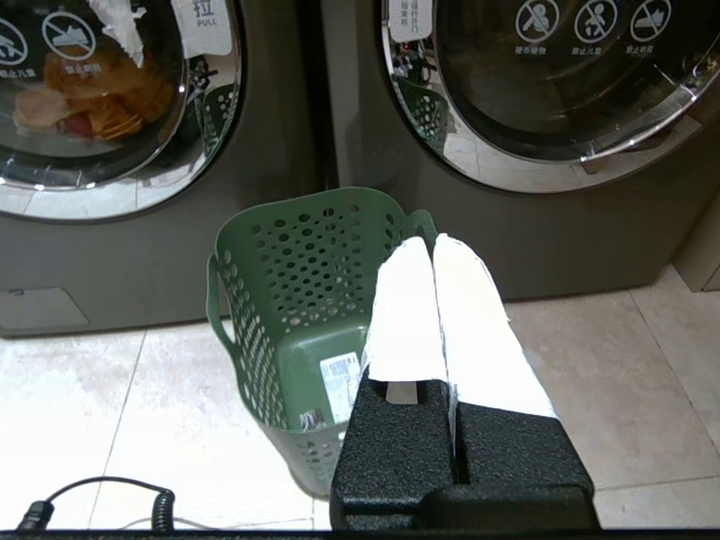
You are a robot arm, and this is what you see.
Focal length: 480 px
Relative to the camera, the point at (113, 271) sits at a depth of 87.5 cm.
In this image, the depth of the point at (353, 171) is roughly 76.8 cm.
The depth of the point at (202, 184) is 76.7 cm.
